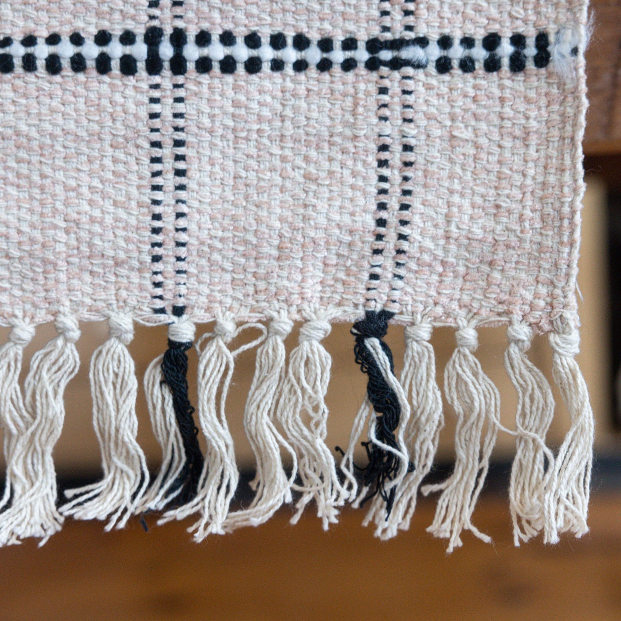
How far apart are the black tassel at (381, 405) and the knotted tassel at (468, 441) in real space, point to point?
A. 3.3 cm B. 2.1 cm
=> A. 3.3 cm
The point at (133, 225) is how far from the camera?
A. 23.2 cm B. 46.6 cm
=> A. 23.2 cm
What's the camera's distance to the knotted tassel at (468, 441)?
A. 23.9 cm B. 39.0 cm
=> A. 23.9 cm
